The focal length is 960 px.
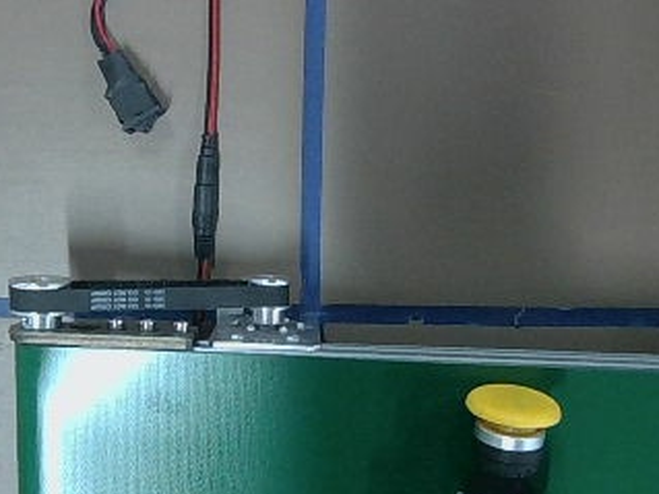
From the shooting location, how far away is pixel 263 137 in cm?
47.4

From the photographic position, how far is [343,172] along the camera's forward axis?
1.566ft

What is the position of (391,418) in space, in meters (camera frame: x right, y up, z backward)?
(0.027, -0.075, -0.418)

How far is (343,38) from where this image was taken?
1.542 feet

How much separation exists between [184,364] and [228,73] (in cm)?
14.7

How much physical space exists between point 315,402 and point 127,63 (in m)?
0.184

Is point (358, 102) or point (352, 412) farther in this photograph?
point (358, 102)

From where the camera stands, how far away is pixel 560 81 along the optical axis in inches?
18.74

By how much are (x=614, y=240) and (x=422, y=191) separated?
0.099 m

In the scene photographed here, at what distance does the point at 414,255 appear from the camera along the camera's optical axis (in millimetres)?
483

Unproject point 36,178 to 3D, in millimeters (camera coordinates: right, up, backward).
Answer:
(-145, 34, -472)

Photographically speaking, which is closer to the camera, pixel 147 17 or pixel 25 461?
pixel 25 461

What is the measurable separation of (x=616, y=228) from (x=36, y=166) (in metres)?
0.289

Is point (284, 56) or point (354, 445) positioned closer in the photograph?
point (354, 445)

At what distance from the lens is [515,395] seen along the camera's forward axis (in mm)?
411

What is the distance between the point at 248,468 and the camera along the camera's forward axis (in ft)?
1.373

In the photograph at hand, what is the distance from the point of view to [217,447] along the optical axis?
41.7cm

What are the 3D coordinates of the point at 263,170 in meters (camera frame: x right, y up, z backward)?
(-0.033, 0.037, -0.476)

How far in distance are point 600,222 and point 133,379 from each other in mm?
241

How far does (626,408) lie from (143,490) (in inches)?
8.49

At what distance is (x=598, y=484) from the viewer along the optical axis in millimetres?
423
